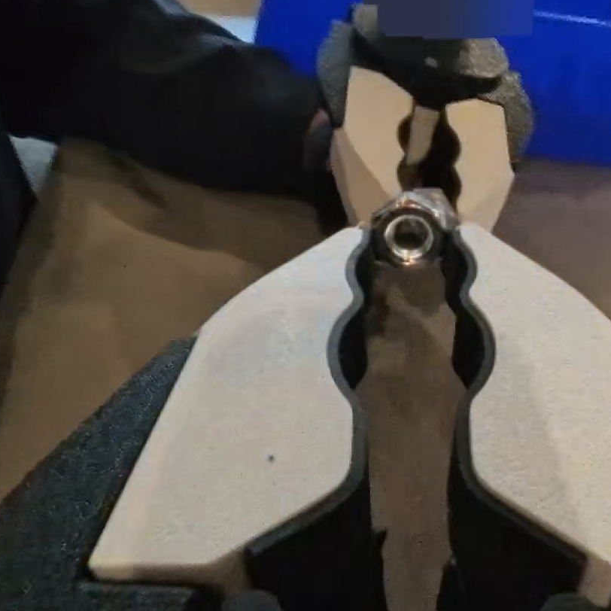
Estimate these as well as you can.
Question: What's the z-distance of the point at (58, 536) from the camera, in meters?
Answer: 0.072 m

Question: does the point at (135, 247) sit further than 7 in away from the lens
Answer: yes

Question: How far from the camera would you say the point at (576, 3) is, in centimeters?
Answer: 48.3 cm

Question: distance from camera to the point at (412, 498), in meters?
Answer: 0.230 m

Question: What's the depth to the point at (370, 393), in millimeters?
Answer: 264 mm

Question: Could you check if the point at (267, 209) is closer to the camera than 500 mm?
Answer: yes

